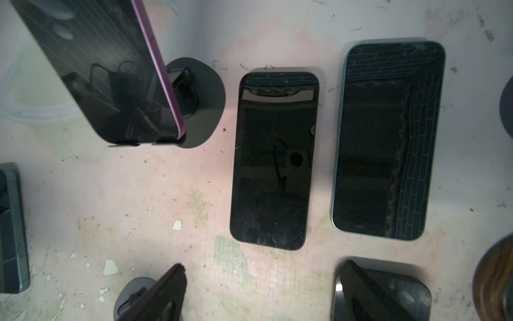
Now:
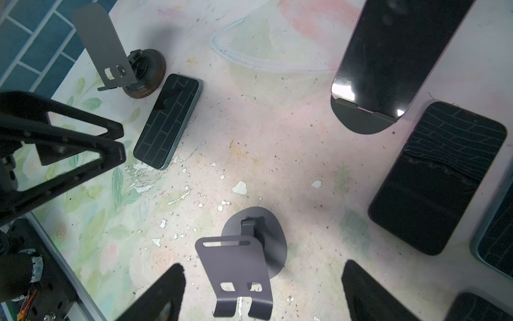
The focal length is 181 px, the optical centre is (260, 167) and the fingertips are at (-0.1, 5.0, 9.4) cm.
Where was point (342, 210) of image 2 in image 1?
[210, 240]
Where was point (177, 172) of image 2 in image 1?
[42, 282]
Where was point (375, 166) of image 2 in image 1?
[222, 176]
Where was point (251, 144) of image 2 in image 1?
[98, 213]
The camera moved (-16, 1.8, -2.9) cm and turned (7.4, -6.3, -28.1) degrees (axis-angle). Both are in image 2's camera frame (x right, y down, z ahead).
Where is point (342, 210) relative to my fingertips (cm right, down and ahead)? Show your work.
Same point in image 1: (210, 240)
Lens distortion: small
Corrected for the turn = (210, 240) rotated by (-7.4, 6.3, 28.1) degrees = (194, 236)
Shift in x = 194 - 342 = -148 px
Pixels from centre = 194 - 260 = -66 px
Depth = (focal length * move right - pixels from centre * move ahead) / shift = (181 * (-16) - (-66) * (-2.9)) / (-148) = (-2896 - 191.4) / (-148) = -3087.4 / (-148) = 20.9 cm
Right of the camera ~ 9.4 cm
Down from the camera ~ 4.5 cm
From the fingertips = (right, down, depth) - fingertips = (9.4, 4.5, 20.9) - (-0.1, 5.0, 9.4) = (9.5, -0.5, 11.5) cm
Between the fingers? no
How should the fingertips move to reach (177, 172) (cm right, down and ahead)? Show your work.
Same point in image 1: (42, 282)
Lens distortion: small
Corrected for the turn = (42, 282) rotated by (-7.4, 6.3, 28.1) degrees = (46, 192)
Shift in x = 46 - 177 = -131 px
Pixels from centre = 46 - 260 = -214 px
Depth = (focal length * move right - pixels from centre * move ahead) / shift = (181 * (-16) - (-214) * (-2.9)) / (-131) = (-2896 - 620.6) / (-131) = -3516.6 / (-131) = 26.8 cm
Right of the camera ~ -12.4 cm
Down from the camera ~ 0.6 cm
From the fingertips = (right, down, depth) - fingertips = (-12.4, 0.6, 26.8) - (-0.1, 5.0, 9.4) = (-12.3, -4.4, 17.4) cm
Between the fingers? no
